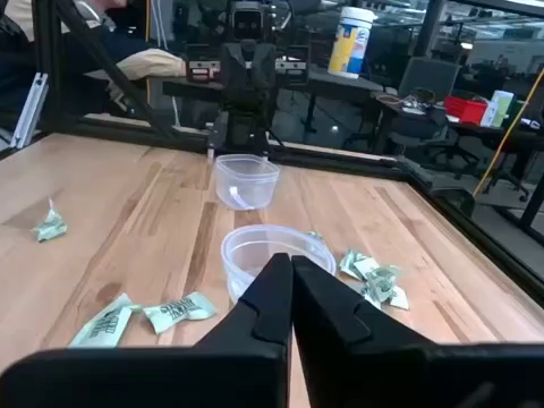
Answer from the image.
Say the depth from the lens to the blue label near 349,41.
123.7 centimetres
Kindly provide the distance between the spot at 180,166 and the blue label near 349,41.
85.8 centimetres
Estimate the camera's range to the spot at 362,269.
43.4 centimetres
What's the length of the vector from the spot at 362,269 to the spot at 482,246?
25.0 centimetres
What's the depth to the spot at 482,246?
56.6 centimetres
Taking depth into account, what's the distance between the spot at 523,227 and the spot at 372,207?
276.9 centimetres
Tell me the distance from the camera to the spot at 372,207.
63.4 centimetres
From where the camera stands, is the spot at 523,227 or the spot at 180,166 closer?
The spot at 180,166
